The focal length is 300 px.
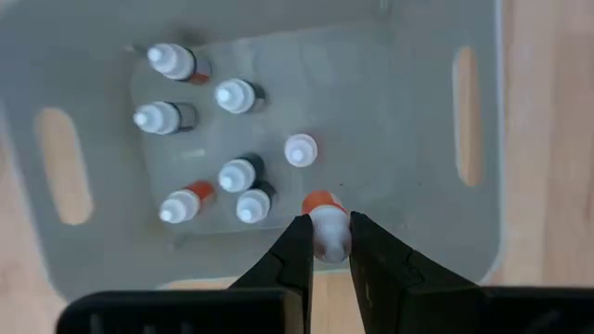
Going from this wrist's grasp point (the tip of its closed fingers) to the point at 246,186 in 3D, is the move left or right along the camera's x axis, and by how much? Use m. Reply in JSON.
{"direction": "left", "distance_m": 0.038}

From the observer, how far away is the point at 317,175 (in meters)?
0.193

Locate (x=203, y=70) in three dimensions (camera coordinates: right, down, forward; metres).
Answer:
(-0.056, -0.058, 0.175)

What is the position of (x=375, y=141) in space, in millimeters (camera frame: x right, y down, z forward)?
(47, -18, 185)

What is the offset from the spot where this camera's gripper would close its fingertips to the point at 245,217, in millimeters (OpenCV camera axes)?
(-38, 6, 47)

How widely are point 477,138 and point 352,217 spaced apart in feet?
0.408

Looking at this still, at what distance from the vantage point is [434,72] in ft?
0.572

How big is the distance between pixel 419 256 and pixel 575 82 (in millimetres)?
179

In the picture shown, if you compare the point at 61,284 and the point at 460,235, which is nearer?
the point at 460,235

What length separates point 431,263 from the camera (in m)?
0.069

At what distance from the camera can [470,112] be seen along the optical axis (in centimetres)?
17.8

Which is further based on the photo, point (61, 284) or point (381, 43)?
point (61, 284)

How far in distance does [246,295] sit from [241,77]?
171 mm

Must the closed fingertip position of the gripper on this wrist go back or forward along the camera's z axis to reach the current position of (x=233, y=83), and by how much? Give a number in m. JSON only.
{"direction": "forward", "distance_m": 0.039}

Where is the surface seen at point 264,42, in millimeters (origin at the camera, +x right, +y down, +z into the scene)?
(-22, -77, 181)

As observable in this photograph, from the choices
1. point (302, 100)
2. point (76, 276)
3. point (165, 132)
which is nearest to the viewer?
point (165, 132)

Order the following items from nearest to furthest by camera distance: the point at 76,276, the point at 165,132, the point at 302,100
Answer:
the point at 165,132 → the point at 302,100 → the point at 76,276

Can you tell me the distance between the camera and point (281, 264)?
0.222ft

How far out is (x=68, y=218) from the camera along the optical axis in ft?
0.713

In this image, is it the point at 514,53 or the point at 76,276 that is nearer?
the point at 514,53

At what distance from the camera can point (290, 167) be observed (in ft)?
0.635

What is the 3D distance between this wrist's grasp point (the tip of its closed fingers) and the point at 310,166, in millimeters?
85

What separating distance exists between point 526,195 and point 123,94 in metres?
0.263

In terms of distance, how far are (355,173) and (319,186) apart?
0.079ft

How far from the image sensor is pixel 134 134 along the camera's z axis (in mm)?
198

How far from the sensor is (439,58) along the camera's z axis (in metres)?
0.173

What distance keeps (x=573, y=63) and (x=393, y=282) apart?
0.192 metres
